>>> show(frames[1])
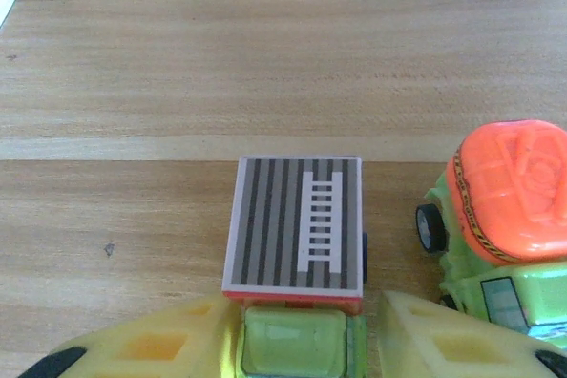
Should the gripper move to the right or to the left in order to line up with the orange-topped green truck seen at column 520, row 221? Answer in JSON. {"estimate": "right"}
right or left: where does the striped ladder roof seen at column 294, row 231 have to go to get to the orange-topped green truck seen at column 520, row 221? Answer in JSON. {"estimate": "right"}
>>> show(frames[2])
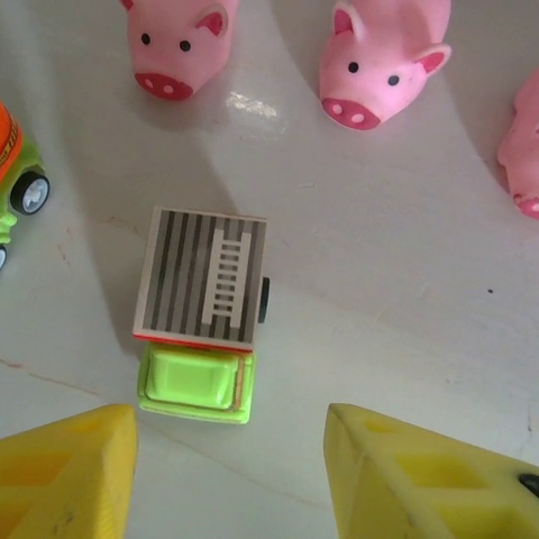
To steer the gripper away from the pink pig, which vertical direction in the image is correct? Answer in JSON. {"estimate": "down"}
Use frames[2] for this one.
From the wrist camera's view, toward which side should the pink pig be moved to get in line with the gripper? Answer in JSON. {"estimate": "left"}
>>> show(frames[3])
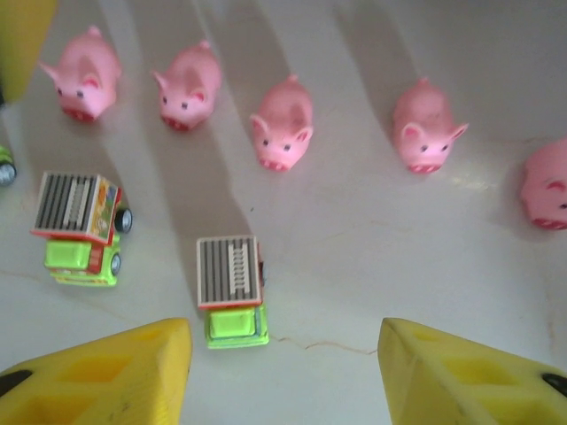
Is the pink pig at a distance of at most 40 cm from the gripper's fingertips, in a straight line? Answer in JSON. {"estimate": true}
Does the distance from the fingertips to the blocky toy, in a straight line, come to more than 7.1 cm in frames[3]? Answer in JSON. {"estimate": true}
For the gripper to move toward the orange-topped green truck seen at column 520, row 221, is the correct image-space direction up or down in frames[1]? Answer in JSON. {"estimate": "up"}
